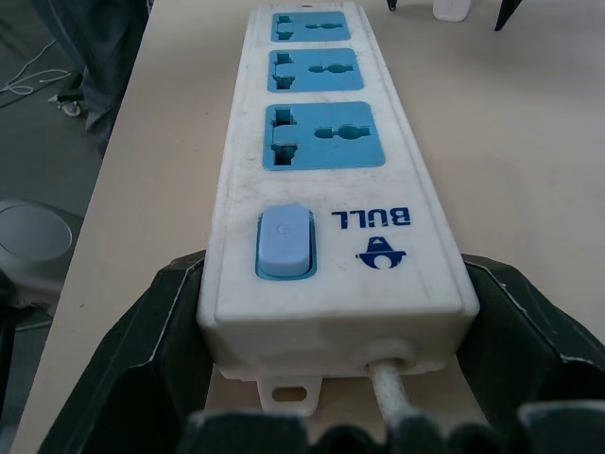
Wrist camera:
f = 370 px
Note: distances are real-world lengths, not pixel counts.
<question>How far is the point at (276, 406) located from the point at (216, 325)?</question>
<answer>Straight-line distance, the point at (276, 406) to the point at (216, 325): 35 mm.</answer>
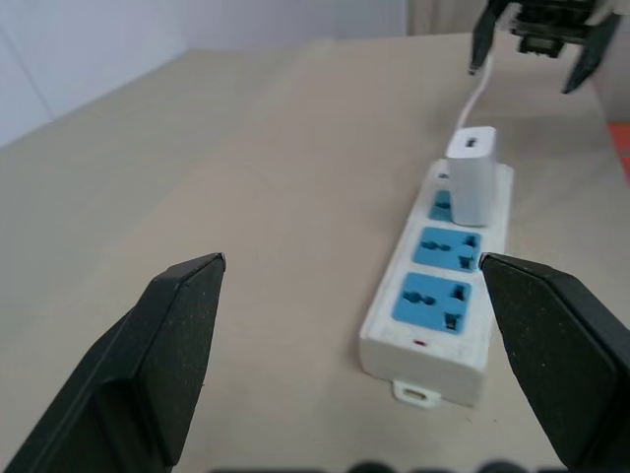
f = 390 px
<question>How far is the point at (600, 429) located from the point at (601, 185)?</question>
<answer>Straight-line distance, the point at (600, 429) to the point at (601, 185): 288 mm.</answer>
